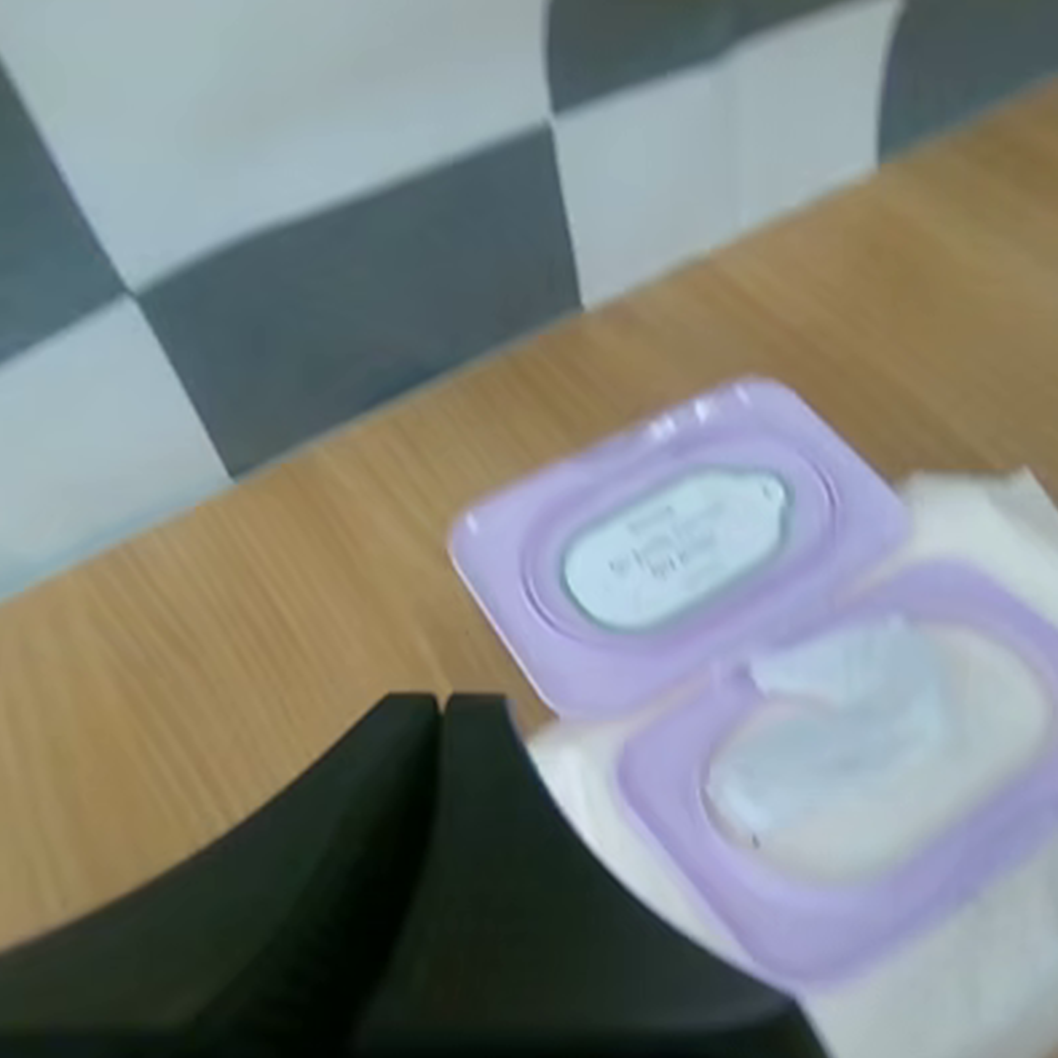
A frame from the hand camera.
length the lid at (630, 563) please
Report lengths in centimetres. Digits only.
10.4
Looking at this photo, is the lid at (630, 563) or the white wipe at (962, 1005) farther from where the picture was taken?
lid
Length of the straight line joining the white wipe at (962, 1005) and the lid at (630, 563) (centimetres)? Digits only.
12.1
